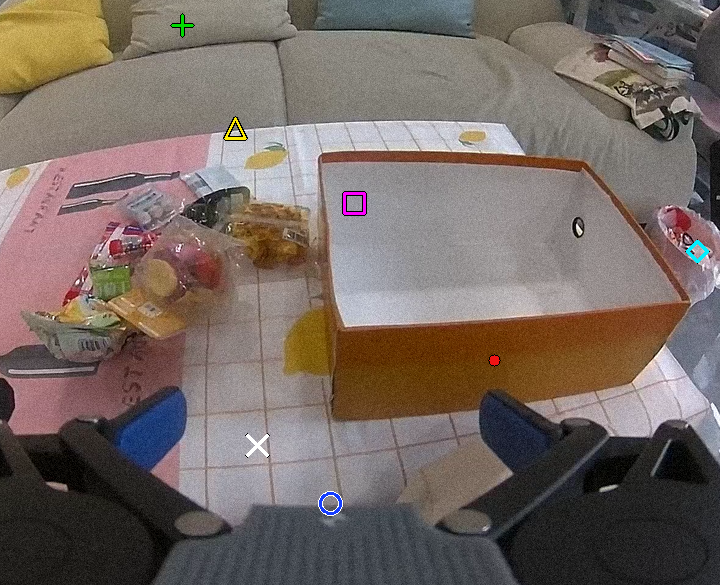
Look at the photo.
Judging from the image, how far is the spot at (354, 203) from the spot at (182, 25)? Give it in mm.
Looks like 846 mm.
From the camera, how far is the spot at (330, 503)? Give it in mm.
Its depth is about 303 mm.
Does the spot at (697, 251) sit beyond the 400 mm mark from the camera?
yes
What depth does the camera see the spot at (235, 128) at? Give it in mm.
Depth: 698 mm.
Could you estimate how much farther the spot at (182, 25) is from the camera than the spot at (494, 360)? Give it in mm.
Just about 608 mm.
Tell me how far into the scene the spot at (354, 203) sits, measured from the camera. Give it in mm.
Close to 451 mm.
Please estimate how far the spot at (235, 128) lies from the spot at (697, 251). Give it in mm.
I'd say 1004 mm.
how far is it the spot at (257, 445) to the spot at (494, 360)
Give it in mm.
approx 187 mm
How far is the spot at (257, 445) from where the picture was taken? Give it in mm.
I'd say 331 mm.
